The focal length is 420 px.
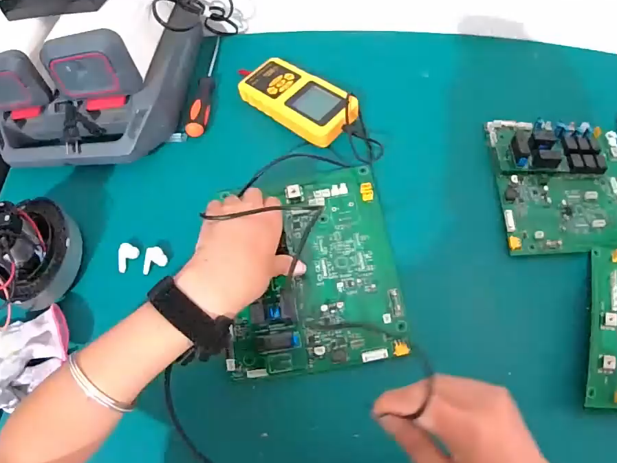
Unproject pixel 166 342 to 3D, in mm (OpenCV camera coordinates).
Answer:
(-95, 76, 267)

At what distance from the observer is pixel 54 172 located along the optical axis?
0.49 metres

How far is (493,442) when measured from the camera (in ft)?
0.65

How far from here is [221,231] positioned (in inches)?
12.61

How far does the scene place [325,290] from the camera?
1.320 ft

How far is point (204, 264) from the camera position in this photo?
29.1cm

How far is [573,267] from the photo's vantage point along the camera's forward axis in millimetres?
378

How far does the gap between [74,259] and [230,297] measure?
23.7 centimetres

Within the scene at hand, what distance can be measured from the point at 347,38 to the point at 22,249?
0.49 metres

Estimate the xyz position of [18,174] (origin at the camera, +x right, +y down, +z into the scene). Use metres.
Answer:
(-0.416, -0.074, 0.498)

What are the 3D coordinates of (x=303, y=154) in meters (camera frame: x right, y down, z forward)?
(-0.006, -0.083, 0.452)

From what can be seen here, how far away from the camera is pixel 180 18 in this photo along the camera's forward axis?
47.9 cm

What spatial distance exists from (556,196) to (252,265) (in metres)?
0.34

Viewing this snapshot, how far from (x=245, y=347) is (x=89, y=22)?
369 mm

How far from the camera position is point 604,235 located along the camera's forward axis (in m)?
0.39

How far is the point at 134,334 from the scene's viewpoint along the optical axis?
26.1cm
